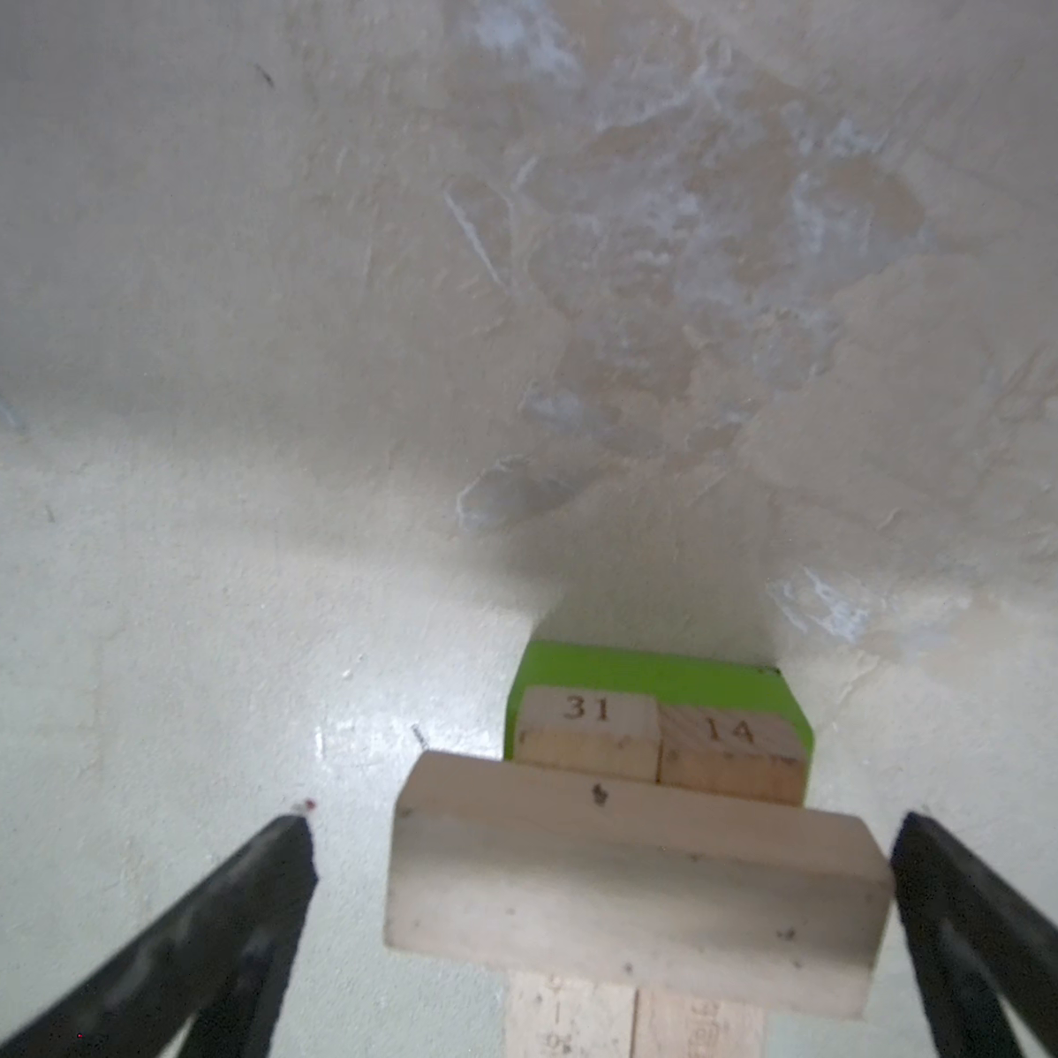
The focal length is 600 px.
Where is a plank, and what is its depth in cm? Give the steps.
Pixel: (552, 872)
Edge pixels: (391, 848), (885, 921)
Span in the image = √((885 − 391)² + (921 − 848)²) = 499 px
Actual span ≈ 7.4 cm
Distance = focal length × actual span / span in the image = 600 × 7.4 / 499 = 8.9 cm
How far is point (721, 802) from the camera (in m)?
0.096
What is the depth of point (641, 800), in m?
0.096
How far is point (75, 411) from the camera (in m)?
0.136
